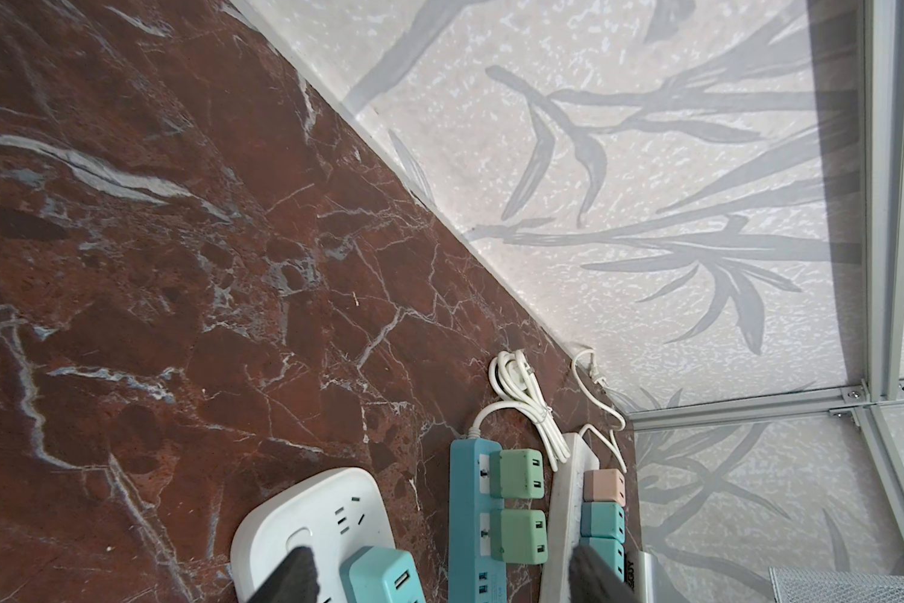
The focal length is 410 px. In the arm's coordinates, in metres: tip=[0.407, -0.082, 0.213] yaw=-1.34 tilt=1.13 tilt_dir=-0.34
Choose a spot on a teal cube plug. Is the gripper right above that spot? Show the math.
Teal cube plug: at (379, 571)
Spot straight below the gripper: (149, 544)
Offset right in the picture: about 0.103 m
Offset up in the picture: about -0.015 m
Picture right, in the arm's axes = (cos(yaw), sin(yaw)) = (cos(-1.34), sin(-1.34)) = (0.229, -0.973)
Picture up, in the arm's axes = (-sin(yaw), cos(yaw)) = (0.973, 0.229)
Move = offset right * picture right + offset up * picture up = 0.103 * (0.229, -0.973) + (-0.015) * (0.973, 0.229) = (0.009, -0.104) m
New position = tip + move = (0.407, -0.082) + (0.009, -0.104) = (0.416, -0.186) m
Length of the move = sqrt(0.009^2 + (-0.104)^2) = 0.104 m
Lined up (within 0.02 m)? 0.104 >= 0.02, so no
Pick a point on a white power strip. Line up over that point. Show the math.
White power strip: at (331, 515)
Spot straight below the gripper: (149, 544)
Offset right in the picture: about 0.091 m
Offset up in the picture: about 0.013 m
Picture right, in the arm's axes = (cos(yaw), sin(yaw)) = (cos(-1.34), sin(-1.34)) = (0.229, -0.973)
Picture up, in the arm's axes = (-sin(yaw), cos(yaw)) = (0.973, 0.229)
Move = offset right * picture right + offset up * picture up = 0.091 * (0.229, -0.973) + 0.013 * (0.973, 0.229) = (0.033, -0.086) m
New position = tip + move = (0.407, -0.082) + (0.033, -0.086) = (0.440, -0.168) m
Length of the move = sqrt(0.033^2 + (-0.086)^2) = 0.092 m
Lined up already (within 0.02 m)? 0.092 >= 0.02, so no
